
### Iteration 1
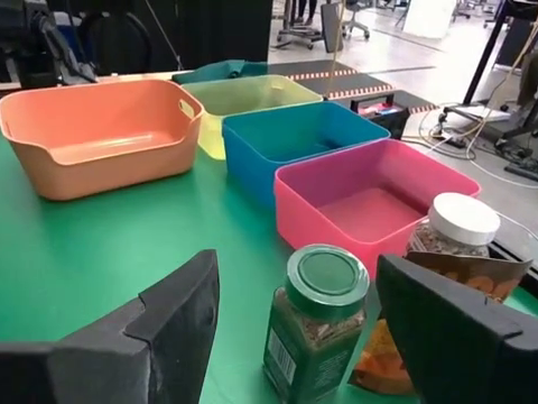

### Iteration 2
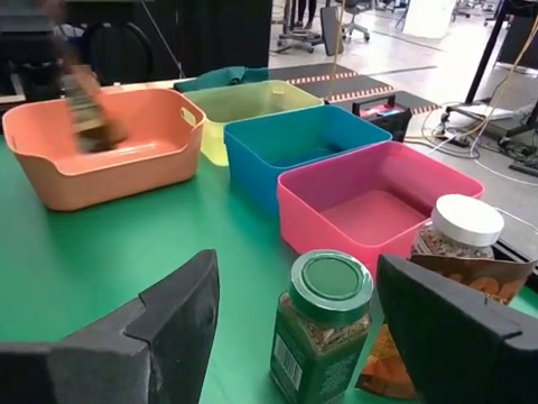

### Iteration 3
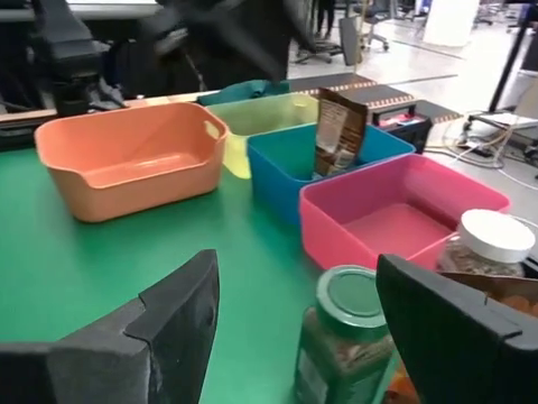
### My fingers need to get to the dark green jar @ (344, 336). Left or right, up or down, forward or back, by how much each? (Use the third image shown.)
28 millimeters right, 74 millimeters down and 56 millimeters forward.

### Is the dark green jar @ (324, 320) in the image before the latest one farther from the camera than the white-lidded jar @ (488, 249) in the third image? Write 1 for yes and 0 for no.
0

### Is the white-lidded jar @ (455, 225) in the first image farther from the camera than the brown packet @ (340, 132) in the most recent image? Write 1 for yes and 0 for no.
0

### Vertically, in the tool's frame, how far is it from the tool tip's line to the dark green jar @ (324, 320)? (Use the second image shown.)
65 millimeters down.

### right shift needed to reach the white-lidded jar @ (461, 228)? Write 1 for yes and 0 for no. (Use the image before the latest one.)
1

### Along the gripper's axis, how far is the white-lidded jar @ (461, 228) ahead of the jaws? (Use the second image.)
126 millimeters.

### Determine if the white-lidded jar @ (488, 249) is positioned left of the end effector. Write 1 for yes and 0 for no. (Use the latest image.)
0

